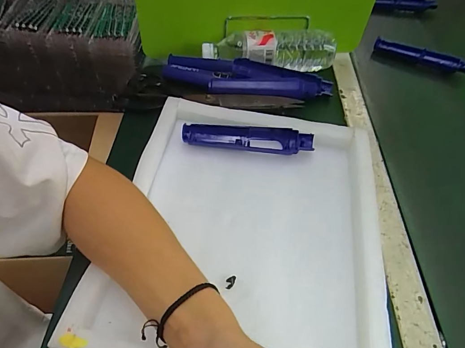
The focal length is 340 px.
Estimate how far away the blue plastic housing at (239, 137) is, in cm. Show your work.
Edges: (181, 133), (313, 143)
Physical size ≈ 17.7 cm
Size in the image = sqrt((313 - 181)^2 + (143 - 133)^2) = 132 px
Distance from the camera = focal length * physical size / size in the image = 340 * 17.7 / 132 = 45.6 cm
